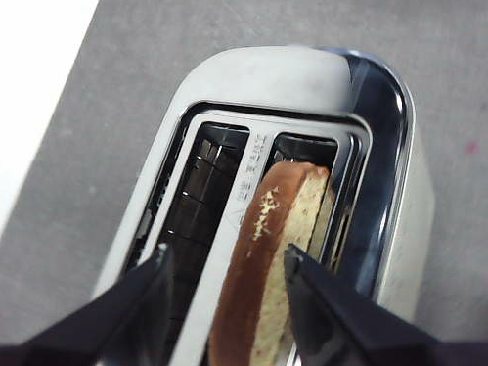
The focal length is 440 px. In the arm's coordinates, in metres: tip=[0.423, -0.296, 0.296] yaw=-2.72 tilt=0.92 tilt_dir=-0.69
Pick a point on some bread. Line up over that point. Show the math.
Bread: pixel (273, 267)
Spot straight below the gripper: (409, 333)
Error right in the image ≈ -0.008 m
Error up in the image ≈ 0.008 m
Image right, in the arm's axes = (cos(yaw), sin(yaw)) = (cos(-2.72), sin(-2.72)) = (-0.912, -0.409)
Image up, in the arm's axes = (-sin(yaw), cos(yaw)) = (0.409, -0.912)
Move = error right × image right + error up × image up = -0.008 × (-0.912, -0.409) + 0.008 × (0.409, -0.912) = (0.011, -0.004) m
New position = tip + move = (0.423, -0.296) + (0.011, -0.004) = (0.434, -0.300) m
Distance to move = √(0.011² + (-0.004)²) = 0.012 m
Already lined up (within 0.02 m)? 0.012 < 0.02, so yes
